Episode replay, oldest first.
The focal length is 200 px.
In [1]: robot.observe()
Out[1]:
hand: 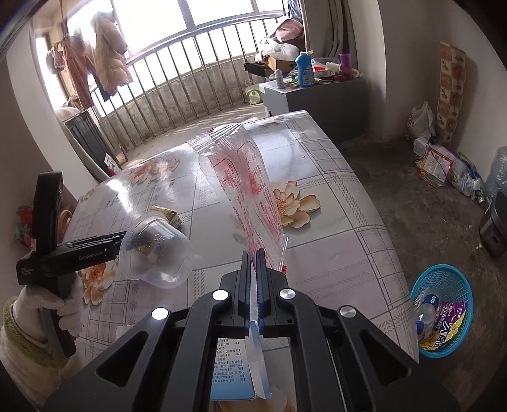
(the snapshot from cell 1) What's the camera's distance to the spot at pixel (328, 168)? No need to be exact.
~0.28 meters
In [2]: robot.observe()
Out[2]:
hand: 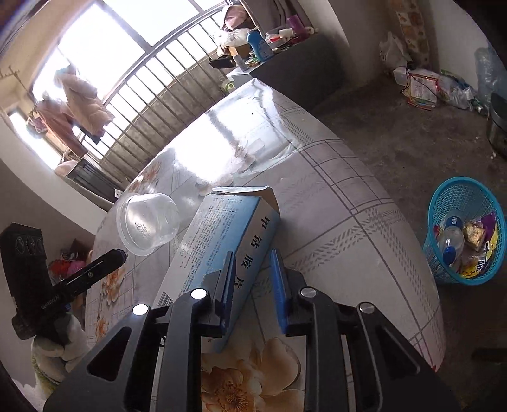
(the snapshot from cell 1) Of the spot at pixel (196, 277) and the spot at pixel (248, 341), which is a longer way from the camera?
the spot at pixel (196, 277)
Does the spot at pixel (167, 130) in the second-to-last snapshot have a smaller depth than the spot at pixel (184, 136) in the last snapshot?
no
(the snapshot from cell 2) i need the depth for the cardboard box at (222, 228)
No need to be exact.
~0.15 meters
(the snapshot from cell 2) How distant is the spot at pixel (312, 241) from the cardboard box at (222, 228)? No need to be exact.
~0.07 meters
